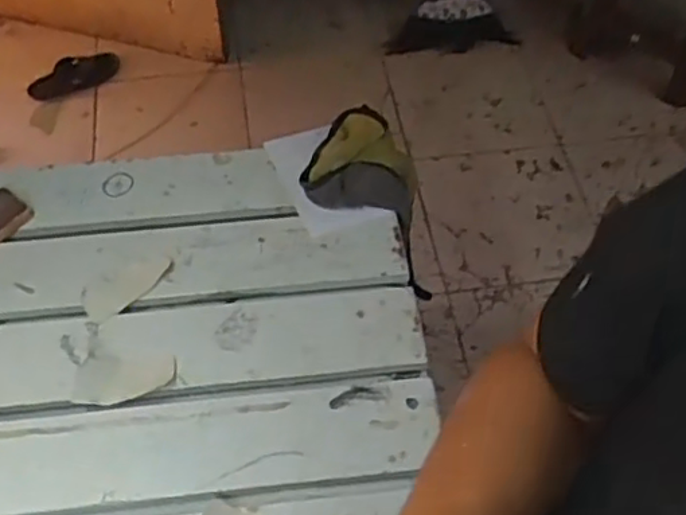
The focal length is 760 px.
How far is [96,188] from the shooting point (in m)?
0.84

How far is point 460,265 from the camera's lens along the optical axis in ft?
5.64

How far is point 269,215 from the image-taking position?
836mm

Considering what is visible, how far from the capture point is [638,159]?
1.90m

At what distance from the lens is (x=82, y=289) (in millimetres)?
753

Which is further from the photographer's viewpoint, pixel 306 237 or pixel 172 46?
pixel 172 46

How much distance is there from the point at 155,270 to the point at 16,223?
0.17 m

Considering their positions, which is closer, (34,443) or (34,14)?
(34,443)

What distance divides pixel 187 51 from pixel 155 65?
0.11 m

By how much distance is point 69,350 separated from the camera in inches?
28.78

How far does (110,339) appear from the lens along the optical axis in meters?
0.73

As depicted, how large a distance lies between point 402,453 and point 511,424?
0.29 metres

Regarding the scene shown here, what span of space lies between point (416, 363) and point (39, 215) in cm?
43.4

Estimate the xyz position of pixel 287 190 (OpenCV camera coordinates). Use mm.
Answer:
(-62, -74, 840)

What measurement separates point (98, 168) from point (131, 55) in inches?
49.76

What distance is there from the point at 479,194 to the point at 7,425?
1.33 m

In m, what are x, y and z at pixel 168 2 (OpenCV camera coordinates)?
(-0.437, -0.641, 1.902)

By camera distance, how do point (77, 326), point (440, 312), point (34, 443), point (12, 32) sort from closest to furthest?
point (34, 443)
point (77, 326)
point (440, 312)
point (12, 32)

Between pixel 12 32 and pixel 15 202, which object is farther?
pixel 12 32

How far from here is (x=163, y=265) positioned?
787mm

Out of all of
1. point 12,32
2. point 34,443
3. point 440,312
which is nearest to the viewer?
point 34,443

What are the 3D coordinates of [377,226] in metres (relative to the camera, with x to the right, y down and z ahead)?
(0.037, -0.033, 0.826)

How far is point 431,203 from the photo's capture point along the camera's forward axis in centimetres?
178.5
